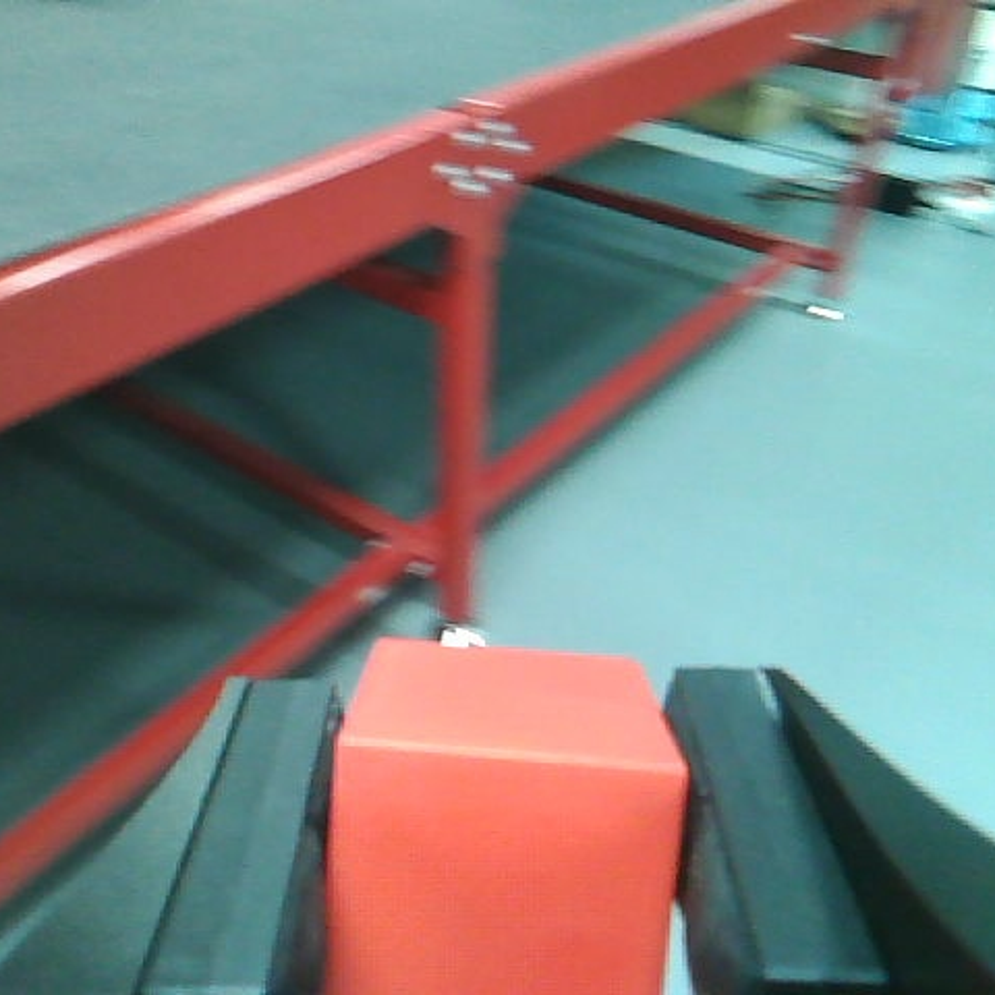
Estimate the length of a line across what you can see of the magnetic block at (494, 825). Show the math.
Physical size ≈ 3.6 cm
Opposite edges: (333, 815), (678, 837)
Apparent size = √((678 - 333)² + (837 - 815)²) = 346 px
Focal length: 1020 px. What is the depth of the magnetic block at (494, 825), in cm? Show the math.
Depth = focal length × physical size / apparent size = 1020 × 3.6 / 346 = 10.6 cm
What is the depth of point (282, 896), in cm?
8.9
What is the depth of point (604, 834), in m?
0.105
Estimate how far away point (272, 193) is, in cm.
90.1
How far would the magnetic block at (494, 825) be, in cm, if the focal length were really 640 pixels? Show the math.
Depth = focal length × physical size / apparent size = 640 × 3.6 / 346 = 6.7 cm
